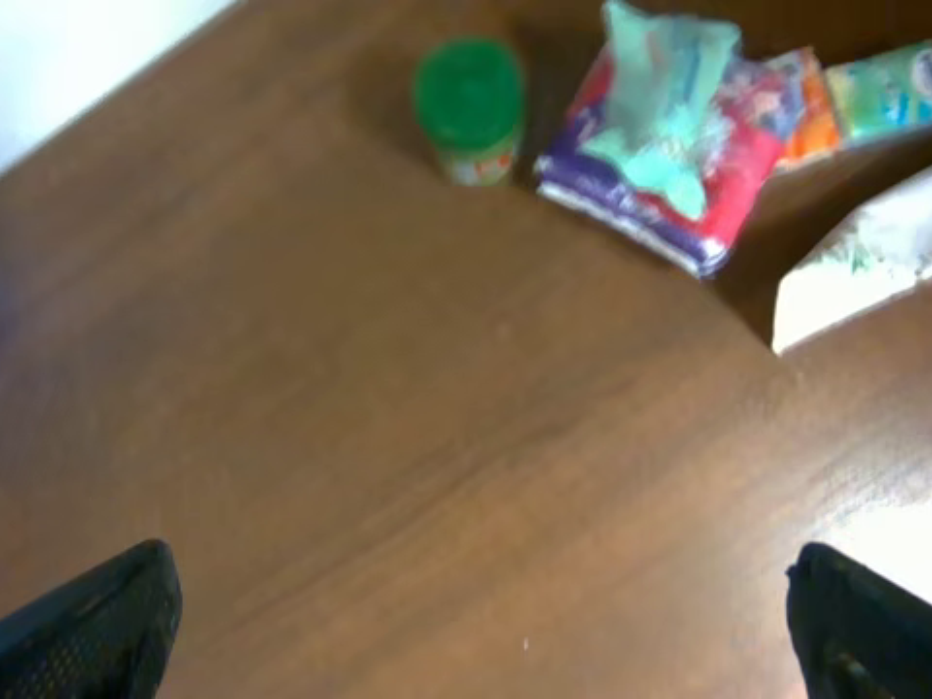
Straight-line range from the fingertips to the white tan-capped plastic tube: 43.7 centimetres.
